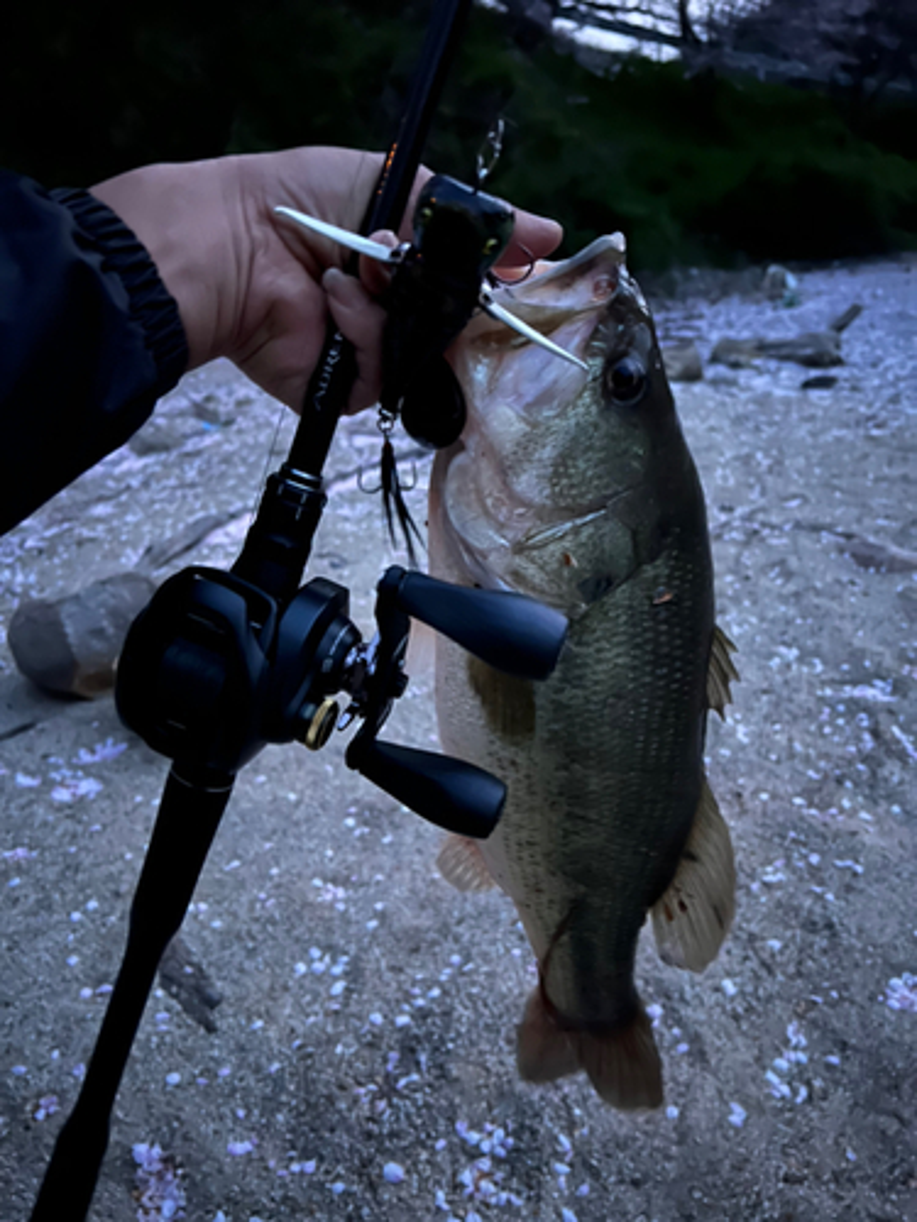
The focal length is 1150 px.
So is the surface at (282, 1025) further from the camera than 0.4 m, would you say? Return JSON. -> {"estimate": true}
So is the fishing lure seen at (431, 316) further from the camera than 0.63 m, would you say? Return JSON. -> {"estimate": false}
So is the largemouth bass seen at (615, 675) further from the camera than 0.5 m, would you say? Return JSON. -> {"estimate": false}
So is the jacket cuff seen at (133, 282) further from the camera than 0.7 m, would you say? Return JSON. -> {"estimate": false}
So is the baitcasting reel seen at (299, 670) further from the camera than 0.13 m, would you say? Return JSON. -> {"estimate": true}
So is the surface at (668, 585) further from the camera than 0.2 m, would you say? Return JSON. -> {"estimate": true}
